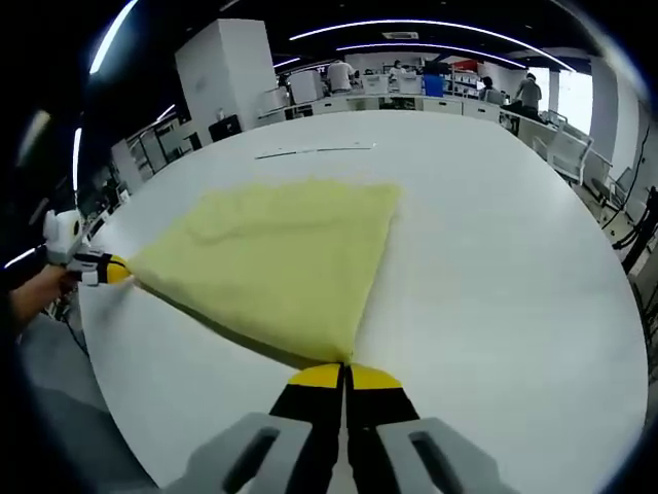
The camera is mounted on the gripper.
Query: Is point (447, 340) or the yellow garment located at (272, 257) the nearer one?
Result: point (447, 340)
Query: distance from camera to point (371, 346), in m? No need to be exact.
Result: 0.13
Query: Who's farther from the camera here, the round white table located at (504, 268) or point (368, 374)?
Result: round white table located at (504, 268)
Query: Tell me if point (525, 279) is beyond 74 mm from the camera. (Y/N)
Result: Y
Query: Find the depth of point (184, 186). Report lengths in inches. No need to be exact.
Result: 19
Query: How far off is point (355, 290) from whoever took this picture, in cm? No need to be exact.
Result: 15
